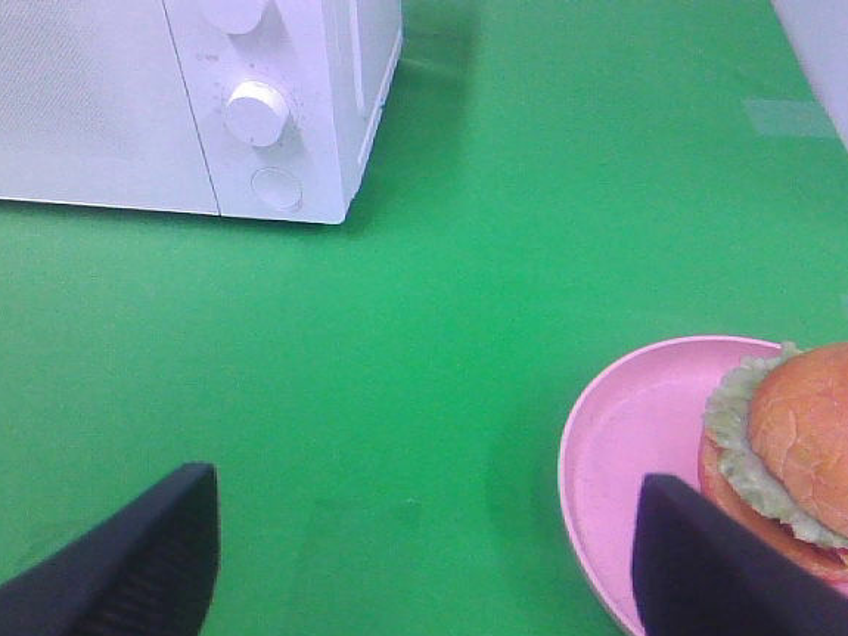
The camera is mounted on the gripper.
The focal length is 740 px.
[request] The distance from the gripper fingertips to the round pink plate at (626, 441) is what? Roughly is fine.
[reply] Straight-line range from the fingertips to the round pink plate at (626, 441): 321mm.
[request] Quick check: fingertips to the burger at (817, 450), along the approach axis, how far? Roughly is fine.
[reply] Measured along the approach axis, the fingertips are short of the burger at (817, 450) by 186mm.
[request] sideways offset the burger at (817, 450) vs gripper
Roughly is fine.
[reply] Compared with the fingertips, the burger at (817, 450) sits off to the side by 175mm right.
